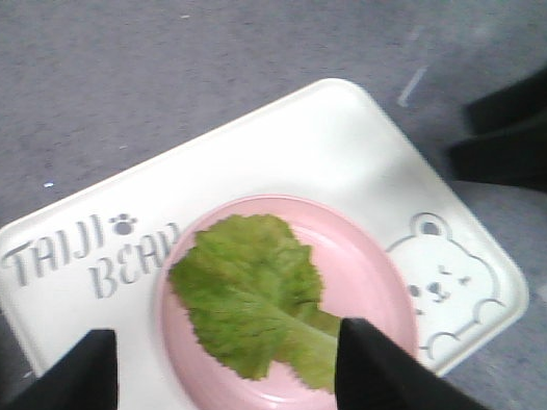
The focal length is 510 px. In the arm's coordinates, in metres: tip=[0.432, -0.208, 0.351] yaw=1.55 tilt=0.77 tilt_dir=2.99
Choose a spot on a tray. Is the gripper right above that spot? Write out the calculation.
Tray: pixel (71, 270)
Going straight down, the gripper lands at: (168, 408)
Gap right in the image ~ -0.079 m
Gap up in the image ~ 0.102 m
Image right, in the arm's axes = (cos(yaw), sin(yaw)) = (cos(1.55), sin(1.55)) = (0.021, 1.000)
Image up, in the arm's axes = (-sin(yaw), cos(yaw)) = (-1.000, 0.021)
Move = gap right * image right + gap up * image up = -0.079 * (0.021, 1.000) + 0.102 * (-1.000, 0.021) = (-0.104, -0.077) m
Goal = tip + move = (0.432, -0.208) + (-0.104, -0.077) = (0.328, -0.285) m
Distance to move = sqrt((-0.104)**2 + (-0.077)**2) = 0.129 m
Lined up (within 0.02 m)? 0.129 >= 0.02, so no
